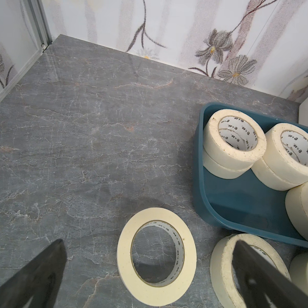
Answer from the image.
[request] Would you need to slide right to line up with the single roll @ [296, 209]? Return JSON.
[reply] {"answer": true}
[request] How far should I advance the hand so its fingertips are level with the single roll @ [296, 209], in inches? Return JSON.
[reply] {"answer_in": 7.4}
